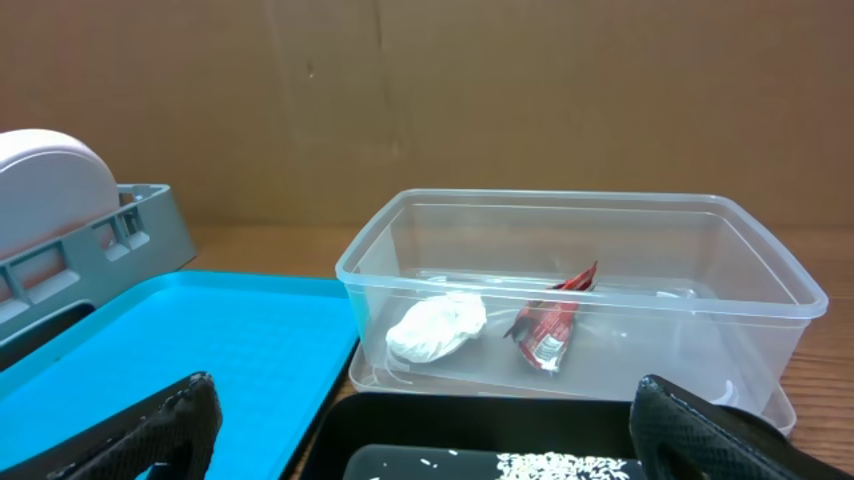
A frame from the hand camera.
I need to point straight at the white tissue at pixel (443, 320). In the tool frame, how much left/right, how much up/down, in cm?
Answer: right by 2 and down by 14
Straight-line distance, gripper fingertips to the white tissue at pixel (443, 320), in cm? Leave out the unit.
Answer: 27
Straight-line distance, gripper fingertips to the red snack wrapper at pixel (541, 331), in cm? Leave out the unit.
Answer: 22
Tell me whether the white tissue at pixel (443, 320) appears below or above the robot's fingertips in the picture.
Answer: above
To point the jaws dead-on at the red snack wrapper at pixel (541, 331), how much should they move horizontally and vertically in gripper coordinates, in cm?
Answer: right by 8 and down by 11
